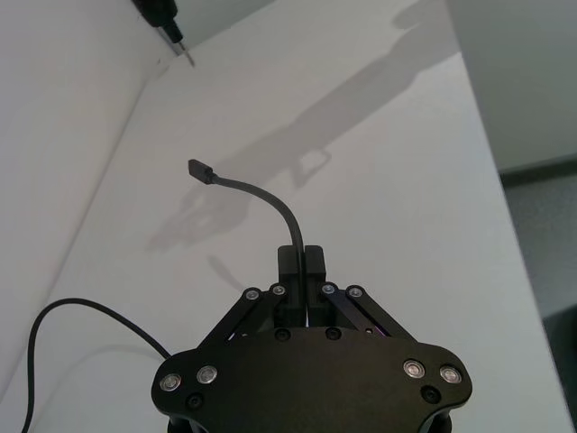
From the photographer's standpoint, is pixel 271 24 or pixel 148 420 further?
pixel 271 24

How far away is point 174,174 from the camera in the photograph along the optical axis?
54.9cm

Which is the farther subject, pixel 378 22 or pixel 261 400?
pixel 378 22

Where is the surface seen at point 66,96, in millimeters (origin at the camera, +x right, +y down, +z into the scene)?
(-402, -220, 638)

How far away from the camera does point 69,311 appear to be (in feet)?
1.44

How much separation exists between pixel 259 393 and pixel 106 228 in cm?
50.4

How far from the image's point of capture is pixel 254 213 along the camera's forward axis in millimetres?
401

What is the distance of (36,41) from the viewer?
0.60 m

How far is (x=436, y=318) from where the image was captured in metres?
0.21

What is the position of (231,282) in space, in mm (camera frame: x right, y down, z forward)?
(-56, 65, 354)

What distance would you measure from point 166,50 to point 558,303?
121.6 cm

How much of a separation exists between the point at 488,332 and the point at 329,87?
12.93 inches

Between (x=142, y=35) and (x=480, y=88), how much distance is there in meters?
0.87

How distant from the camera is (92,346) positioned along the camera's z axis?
1.259ft

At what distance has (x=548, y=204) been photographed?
1018 mm

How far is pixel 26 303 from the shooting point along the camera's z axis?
484 mm

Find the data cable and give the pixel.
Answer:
[295, 236]

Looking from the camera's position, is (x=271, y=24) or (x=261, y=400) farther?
(x=271, y=24)
